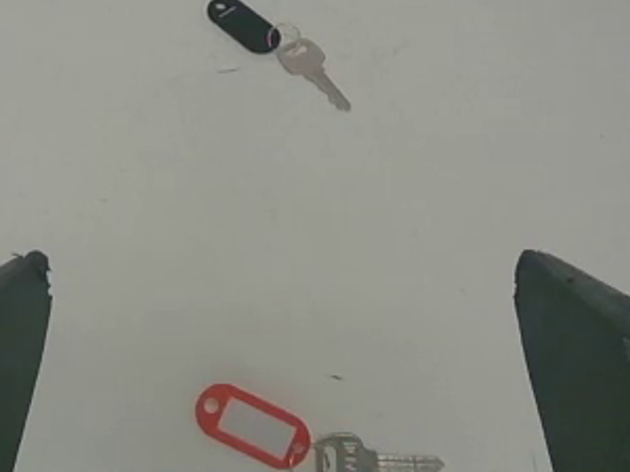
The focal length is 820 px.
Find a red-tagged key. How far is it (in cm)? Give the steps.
Pixel: (236, 418)
Edges: (198, 399), (307, 453)
Size in pixels = sqrt((307 - 198)^2 + (453 - 399)^2) = 122 px
Actual size: about 4.9 cm
Distance from the camera = focal length * actual size / size in pixels = 820 * 4.9 / 122 = 32.9 cm
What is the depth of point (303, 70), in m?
0.442
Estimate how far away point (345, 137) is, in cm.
42.2
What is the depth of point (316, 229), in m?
0.389
